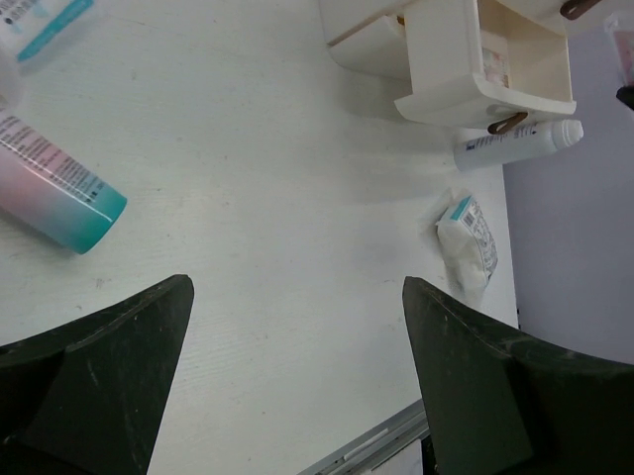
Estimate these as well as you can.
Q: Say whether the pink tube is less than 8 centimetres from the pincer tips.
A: No
